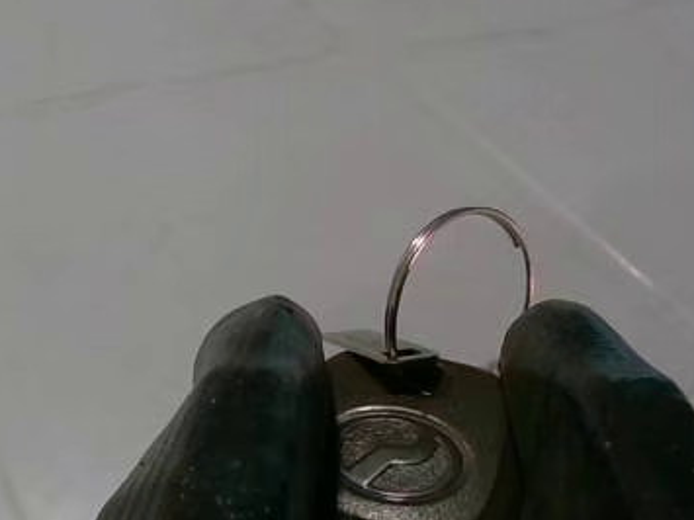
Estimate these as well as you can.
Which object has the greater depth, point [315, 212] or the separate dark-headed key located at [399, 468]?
point [315, 212]
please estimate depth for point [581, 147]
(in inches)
7.1 inches
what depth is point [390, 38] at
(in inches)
8.1 inches
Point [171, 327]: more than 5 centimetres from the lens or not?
yes
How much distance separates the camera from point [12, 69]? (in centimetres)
17.6 centimetres
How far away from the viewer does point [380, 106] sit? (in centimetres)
18.3 centimetres
